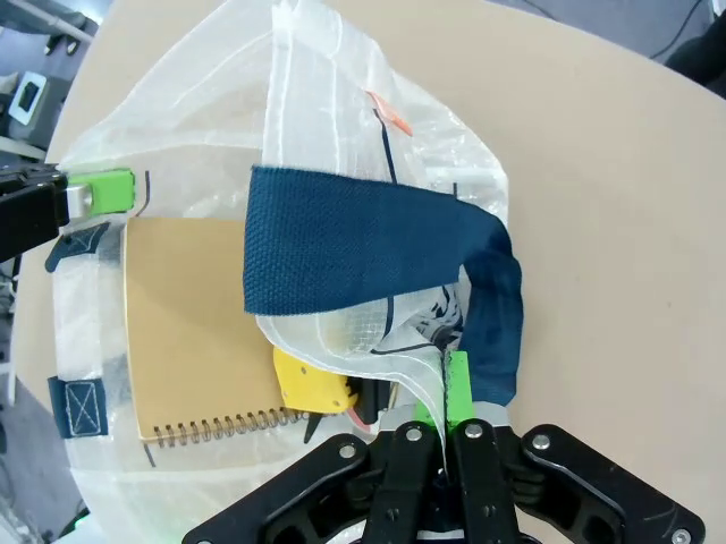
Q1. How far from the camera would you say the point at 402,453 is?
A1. approximately 9.3 centimeters

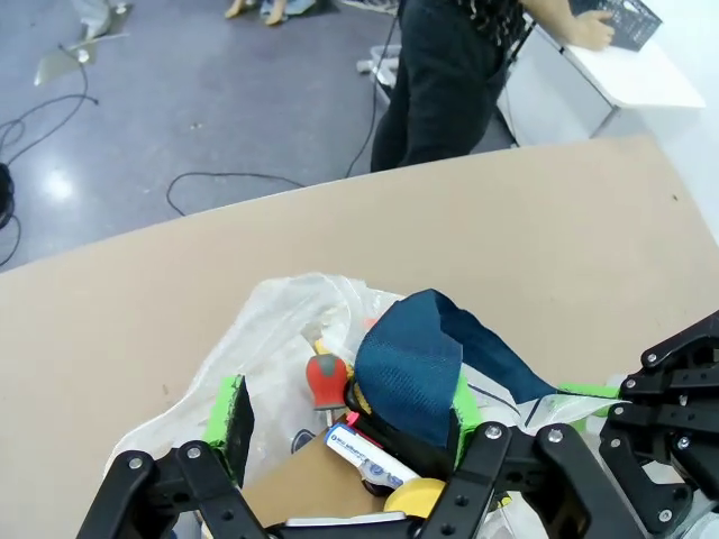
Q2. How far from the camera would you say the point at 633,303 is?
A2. approximately 45.2 centimeters

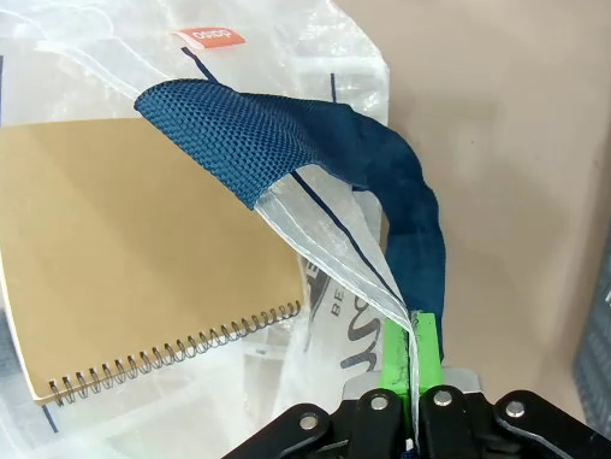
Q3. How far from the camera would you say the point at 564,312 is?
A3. approximately 21.0 centimeters

